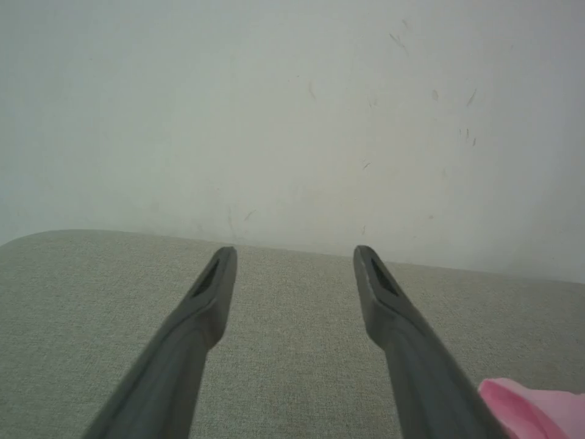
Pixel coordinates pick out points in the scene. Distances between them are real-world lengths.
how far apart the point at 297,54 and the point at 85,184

~445 mm

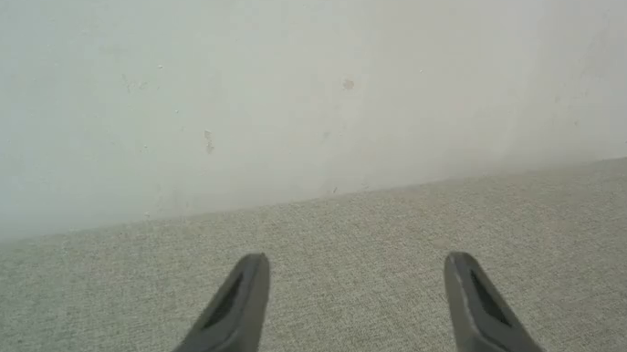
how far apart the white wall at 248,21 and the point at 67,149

~172 mm

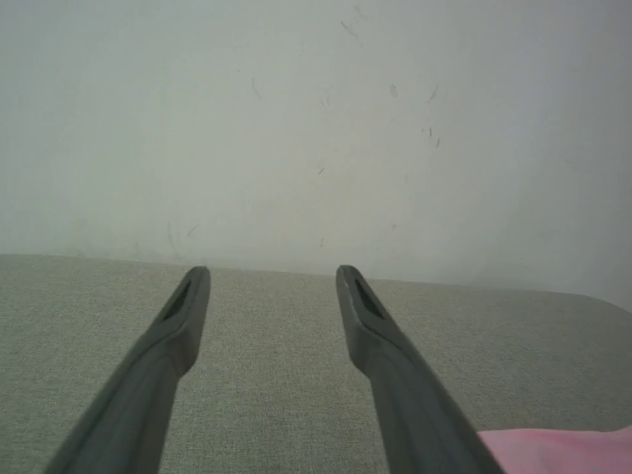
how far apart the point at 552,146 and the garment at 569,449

~500 mm

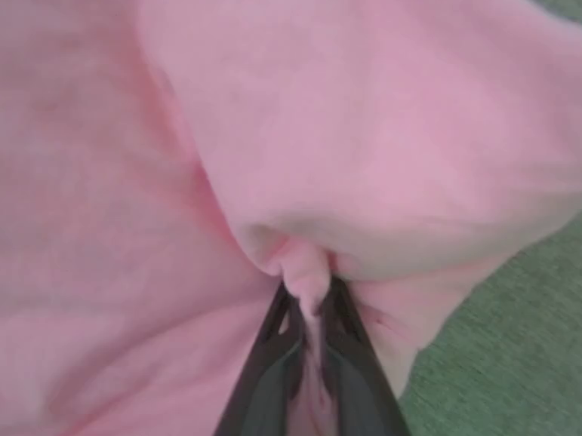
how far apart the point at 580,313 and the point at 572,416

~30 mm

